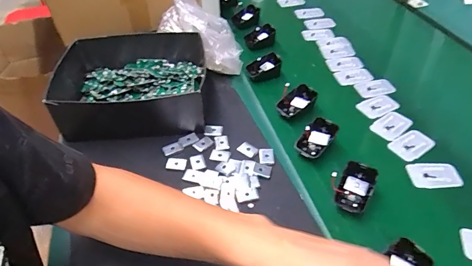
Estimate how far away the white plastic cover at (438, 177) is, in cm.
51.3
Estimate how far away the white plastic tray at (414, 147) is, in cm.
55.6
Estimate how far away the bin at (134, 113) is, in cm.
61.1
